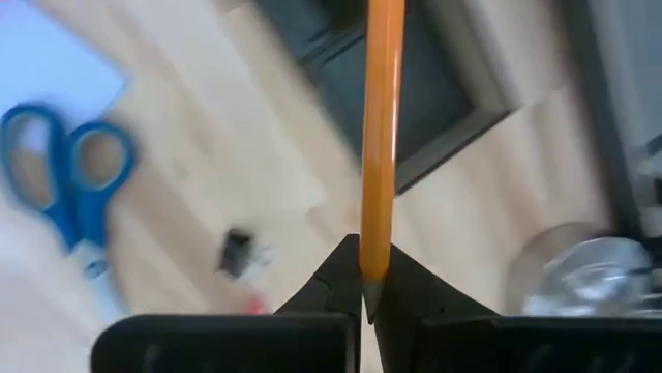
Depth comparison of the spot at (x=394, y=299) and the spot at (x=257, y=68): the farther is the spot at (x=257, y=68).
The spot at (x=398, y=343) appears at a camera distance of 7.0cm.
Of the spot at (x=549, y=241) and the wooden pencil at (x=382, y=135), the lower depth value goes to the wooden pencil at (x=382, y=135).
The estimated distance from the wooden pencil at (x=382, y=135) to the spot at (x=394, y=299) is 3.5cm.
